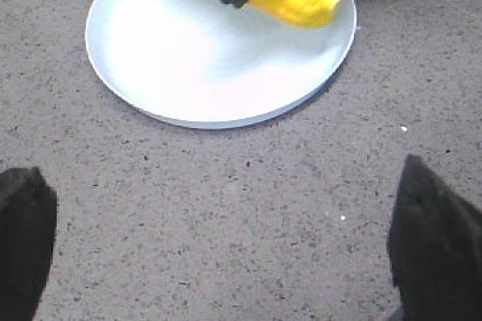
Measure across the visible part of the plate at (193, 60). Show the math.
True size: about 17.1 cm
Edge pixels: (86, 22), (333, 72)
Size in pixels = sqrt((333 - 86)^2 + (72 - 22)^2) = 252 px
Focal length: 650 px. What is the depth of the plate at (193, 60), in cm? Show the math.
Distance = focal length * true size / size in pixels = 650 * 17.1 / 252 = 44.1 cm
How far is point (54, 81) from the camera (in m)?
0.44
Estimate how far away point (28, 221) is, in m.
0.10
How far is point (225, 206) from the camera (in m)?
0.36
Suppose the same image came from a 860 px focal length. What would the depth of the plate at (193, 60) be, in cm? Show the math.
Distance = focal length * true size / size in pixels = 860 * 17.1 / 252 = 58.4 cm
